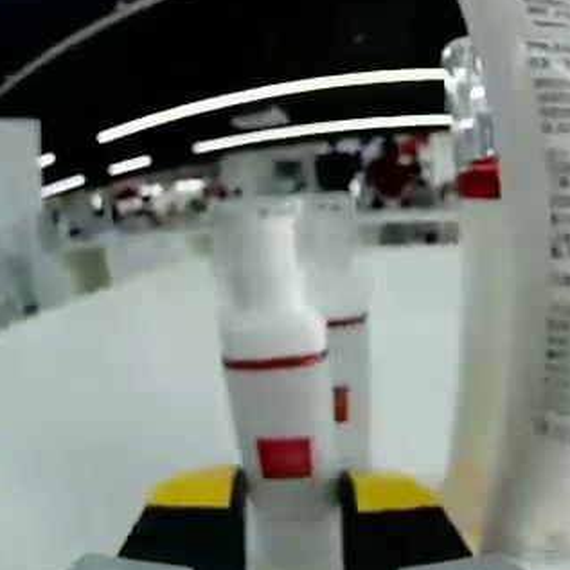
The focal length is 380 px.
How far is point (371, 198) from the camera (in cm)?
398.5
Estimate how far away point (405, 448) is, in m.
0.18
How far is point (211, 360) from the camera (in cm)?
32.1
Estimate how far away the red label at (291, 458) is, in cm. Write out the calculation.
Physical span ≈ 1.4 cm
Opposite edges: (259, 458), (310, 458)
Span in pixels = 310 - 259 = 51 px
Depth = focal length × physical span / span in pixels = 380 × 1.4 / 51 = 10.4 cm
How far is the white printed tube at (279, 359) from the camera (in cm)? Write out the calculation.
Physical span ≈ 2.7 cm
Opposite edges: (223, 365), (327, 355)
Span in pixels = √((327 - 223)² + (365 - 355)²) = 104 px
Depth = focal length × physical span / span in pixels = 380 × 2.7 / 104 = 9.9 cm
